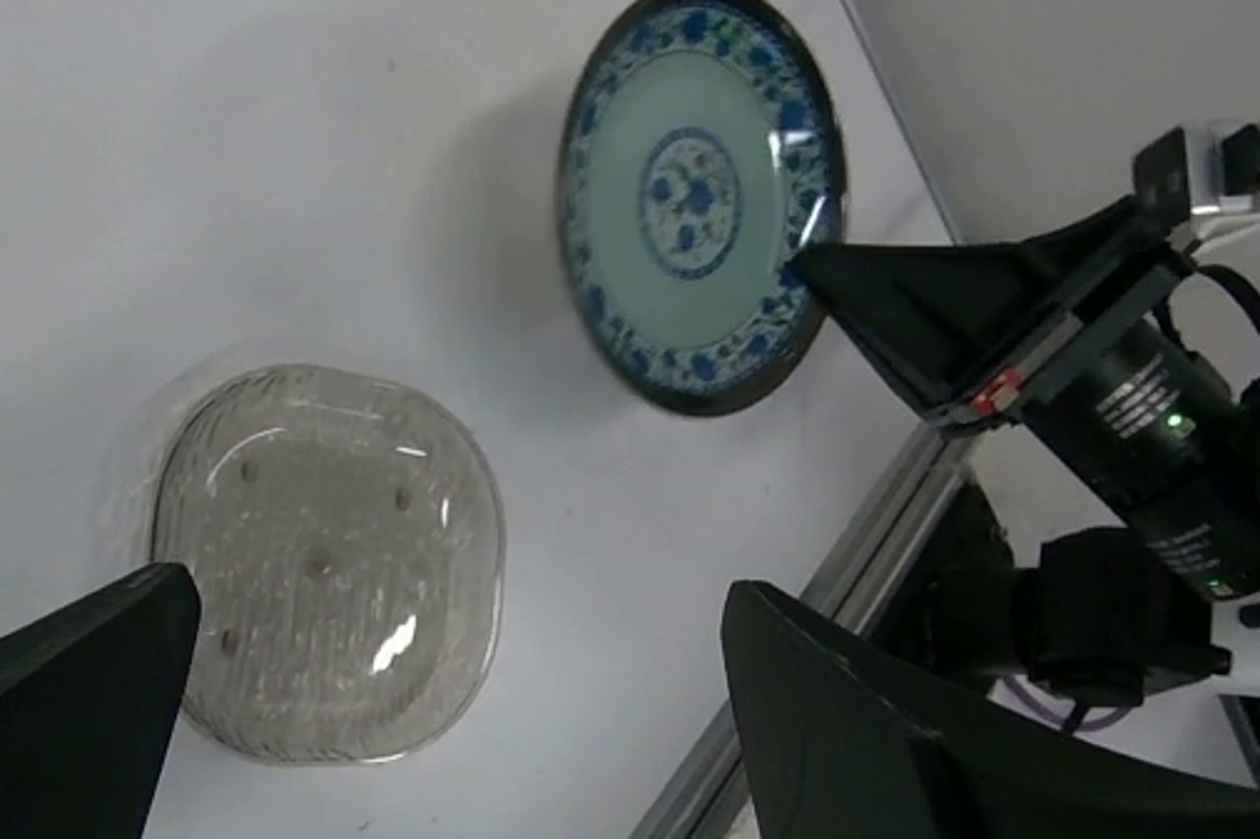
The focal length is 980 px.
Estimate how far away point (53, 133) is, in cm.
33.2
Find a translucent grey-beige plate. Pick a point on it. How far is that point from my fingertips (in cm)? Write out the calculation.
Where the fingertips would meet: pixel (453, 594), depth ~ 14.9 cm
Translucent grey-beige plate: pixel (329, 511), depth ~ 37.8 cm
Ahead = object depth - fingertip depth = 37.8 - 14.9 = 22.9 cm
Right of the fingertips ~ -5.7 cm
Down from the fingertips ~ -0.6 cm
Distance = sqrt(ahead**2 + right**2 + down**2) = sqrt(22.9**2 + (-5.7)**2 + (-0.6)**2) = 23.6 cm
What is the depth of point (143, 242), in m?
0.346
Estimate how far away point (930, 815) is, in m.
0.078
